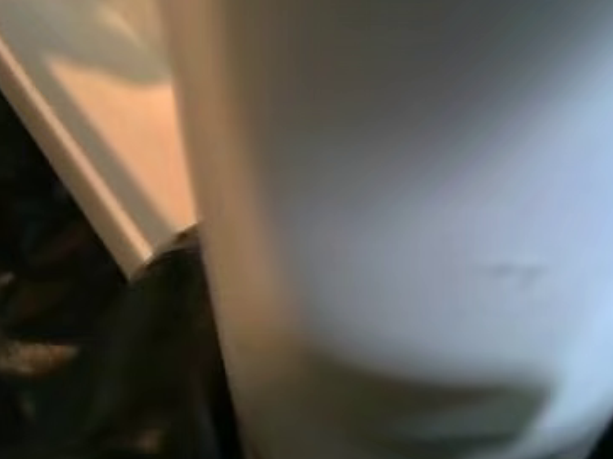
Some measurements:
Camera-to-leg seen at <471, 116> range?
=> 2 inches.
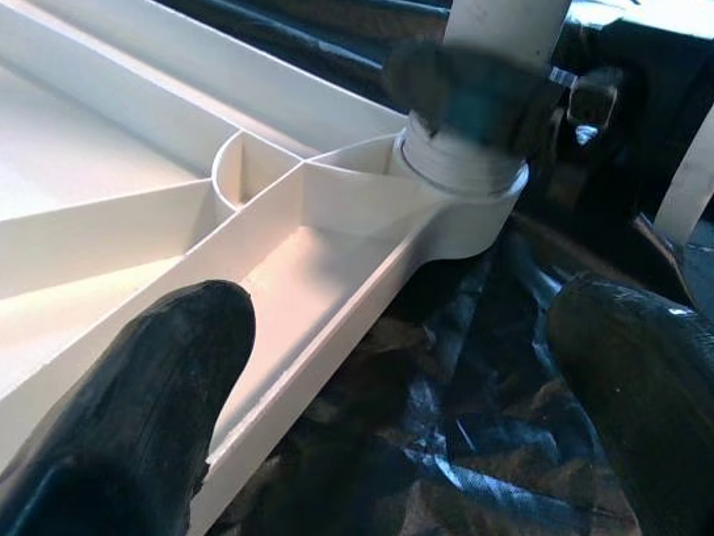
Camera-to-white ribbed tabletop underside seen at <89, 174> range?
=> 8 inches.
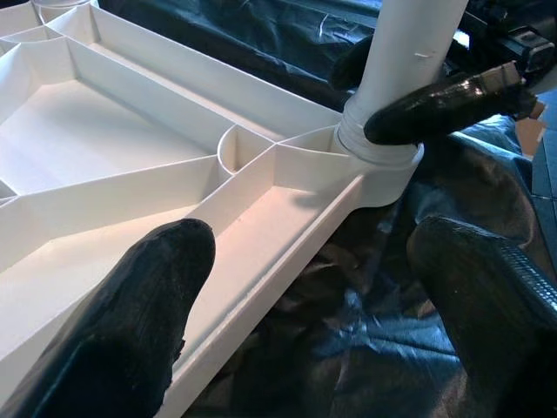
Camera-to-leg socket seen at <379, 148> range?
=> 7 inches.
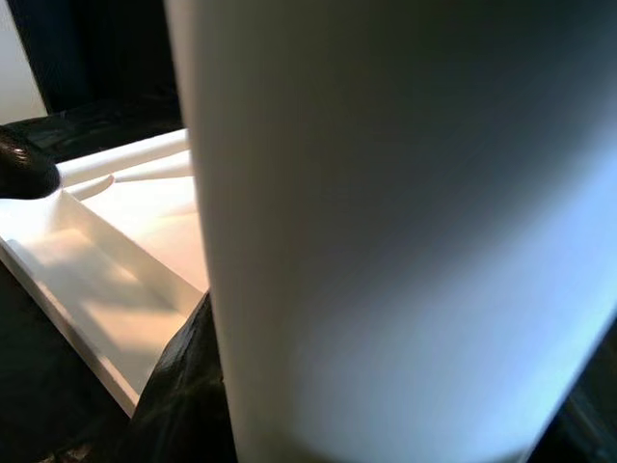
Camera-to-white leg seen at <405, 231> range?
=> 2 inches.
